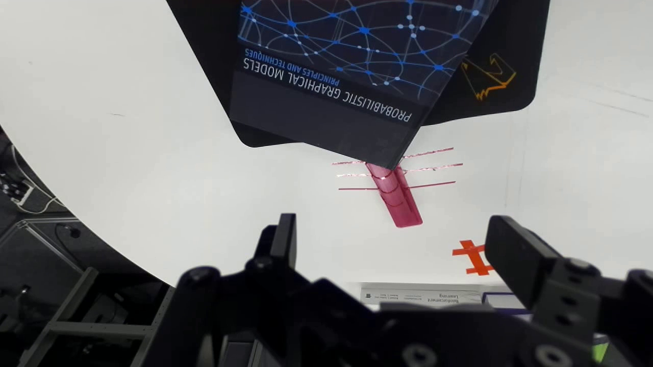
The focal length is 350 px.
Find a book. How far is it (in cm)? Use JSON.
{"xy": [326, 92], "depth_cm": 36.4}
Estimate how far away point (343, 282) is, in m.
0.749
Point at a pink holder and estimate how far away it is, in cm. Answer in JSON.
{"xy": [400, 204], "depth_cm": 51.4}
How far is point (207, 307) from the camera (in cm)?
9.4
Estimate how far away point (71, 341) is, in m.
2.354
